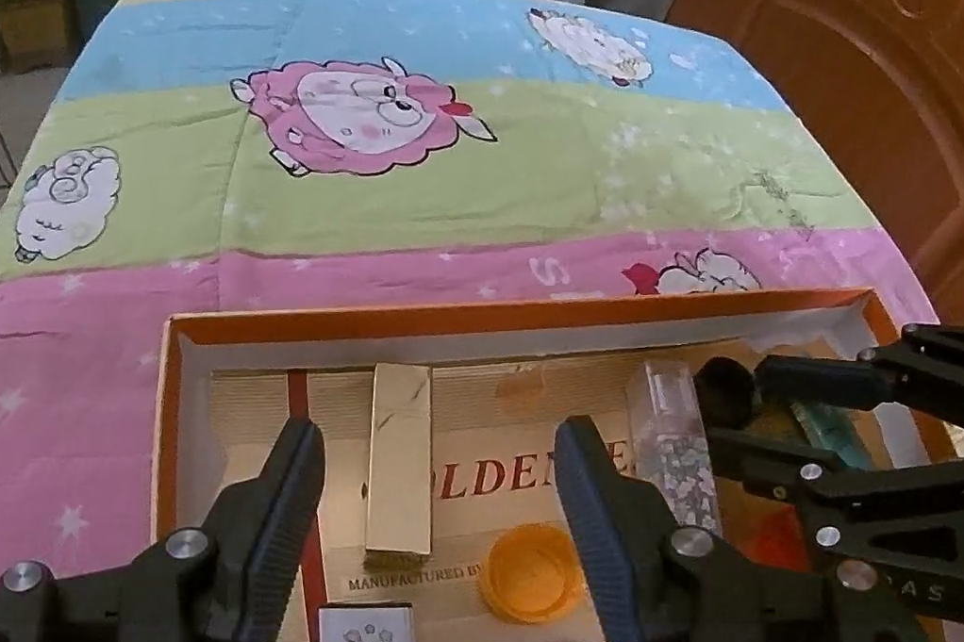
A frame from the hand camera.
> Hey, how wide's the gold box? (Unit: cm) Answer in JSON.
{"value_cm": 1.8}
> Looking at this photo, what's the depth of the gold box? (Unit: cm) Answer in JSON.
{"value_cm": 15.5}
